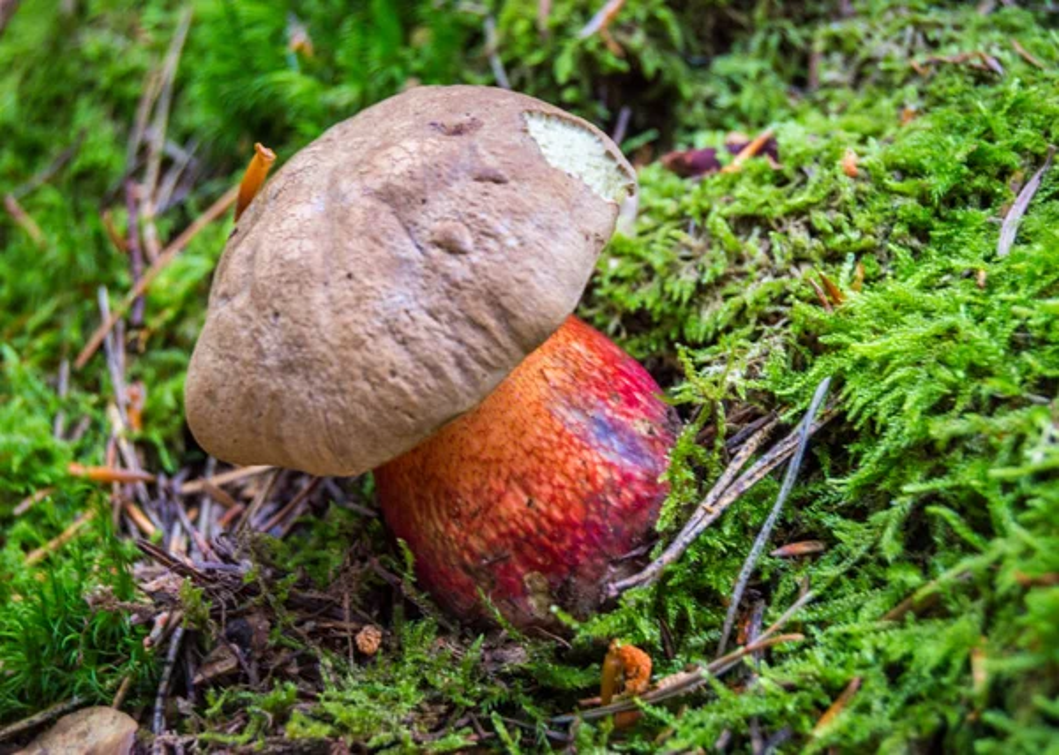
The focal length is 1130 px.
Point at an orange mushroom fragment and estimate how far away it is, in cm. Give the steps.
Location: (629, 676)
Opposite edges: (620, 727), (627, 646)
Apparent size = sqrt((627 - 620)^2 + (727 - 646)^2) = 81 px
Physical size: about 1.5 cm
Depth = focal length * physical size / apparent size = 1130 * 1.5 / 81 = 20.9 cm
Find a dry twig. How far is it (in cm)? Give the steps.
Location: (773, 512)
Opposite edges: (717, 653), (826, 378)
Apparent size = sqrt((826 - 717)^2 + (653 - 378)^2) = 296 px
Physical size: about 5.7 cm
Depth = focal length * physical size / apparent size = 1130 * 5.7 / 296 = 21.8 cm
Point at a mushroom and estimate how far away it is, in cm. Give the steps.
Location: (445, 346)
Opposite edges: (339, 124), (572, 611)
Apparent size = sqrt((572 - 339)^2 + (611 - 124)^2) = 540 px
Physical size: about 9.9 cm
Depth = focal length * physical size / apparent size = 1130 * 9.9 / 540 = 20.7 cm
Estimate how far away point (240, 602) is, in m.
0.237
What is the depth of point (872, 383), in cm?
21.7
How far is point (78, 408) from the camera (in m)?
0.302
